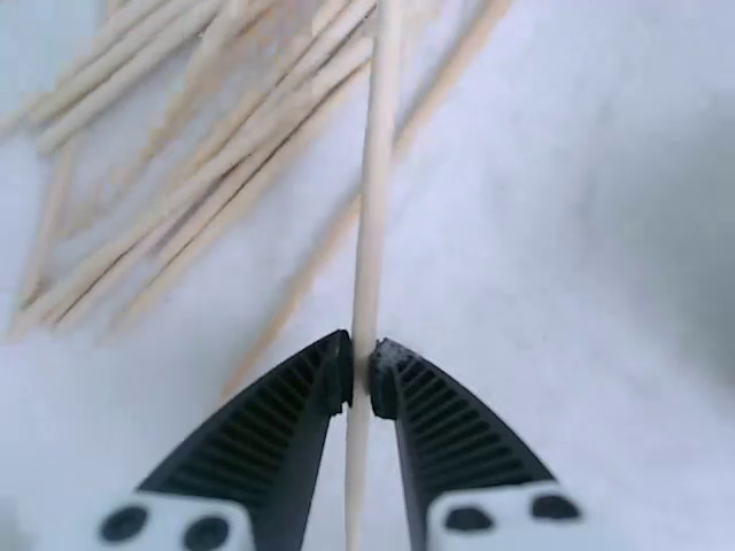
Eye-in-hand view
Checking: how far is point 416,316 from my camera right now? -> Approximately 0.209 metres.
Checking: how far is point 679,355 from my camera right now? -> Approximately 0.204 metres.
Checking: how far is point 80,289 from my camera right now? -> Approximately 0.216 metres.
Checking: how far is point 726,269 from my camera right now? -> Approximately 0.191 metres.
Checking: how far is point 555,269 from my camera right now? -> Approximately 0.199 metres.
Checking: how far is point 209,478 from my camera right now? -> Approximately 0.088 metres.
